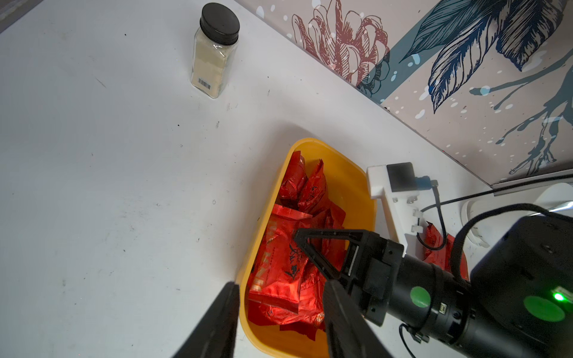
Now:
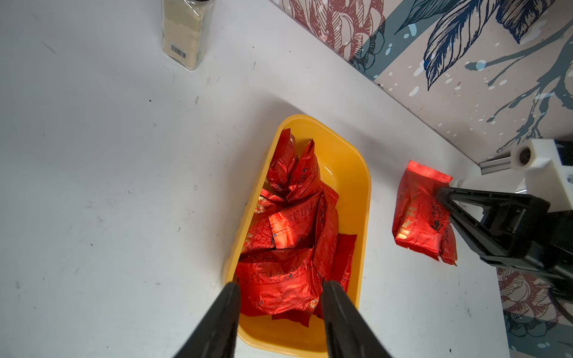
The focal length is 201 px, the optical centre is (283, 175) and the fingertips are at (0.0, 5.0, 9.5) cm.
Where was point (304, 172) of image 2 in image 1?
[313, 191]
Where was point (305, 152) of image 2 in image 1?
[314, 171]
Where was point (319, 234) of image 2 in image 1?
[325, 249]
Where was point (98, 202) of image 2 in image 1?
[131, 213]
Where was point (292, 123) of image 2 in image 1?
[303, 145]
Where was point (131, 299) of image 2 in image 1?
[154, 302]
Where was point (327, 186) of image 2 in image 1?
[334, 205]
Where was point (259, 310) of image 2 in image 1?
[268, 319]
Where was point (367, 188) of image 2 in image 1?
[372, 208]
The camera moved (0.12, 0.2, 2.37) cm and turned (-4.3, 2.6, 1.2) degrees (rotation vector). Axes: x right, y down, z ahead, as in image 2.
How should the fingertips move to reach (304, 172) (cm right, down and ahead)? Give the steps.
Same point in image 1: (313, 191)
Lens distortion: small
With the camera's turn undone = (313, 191) rotated by (4.3, -2.6, -1.2) degrees = (304, 175)
Parallax in y = 175 - 172 = 3 px, too small to triangulate
Depth by eye ≈ 26.9 cm
Right of the camera = (x - centre x) · depth / focal length = (304 - 283) · 26.9 / 201 = 2.8 cm
Down from the camera = (y - centre y) · depth / focal length = (172 - 175) · 26.9 / 201 = -0.4 cm
Offset = (right, down, depth) - fingertips = (2.8, -0.4, 26.9) - (0.0, 5.0, 9.5) = (2.8, -5.4, 17.4) cm
Would the fingertips close on that exact spot? no
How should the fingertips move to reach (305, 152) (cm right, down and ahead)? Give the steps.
Same point in image 1: (314, 171)
Lens distortion: small
With the camera's turn undone = (314, 171) rotated by (4.3, -2.6, -1.2) degrees = (305, 155)
Parallax in y = 155 - 152 = 3 px, too small to triangulate
Depth by eye ≈ 28.6 cm
Right of the camera ≈ 3.1 cm
Down from the camera ≈ -3.1 cm
Offset = (right, down, depth) - fingertips = (3.1, -3.1, 28.6) - (0.0, 5.0, 9.5) = (3.1, -8.1, 19.1) cm
Would the fingertips close on that exact spot? no
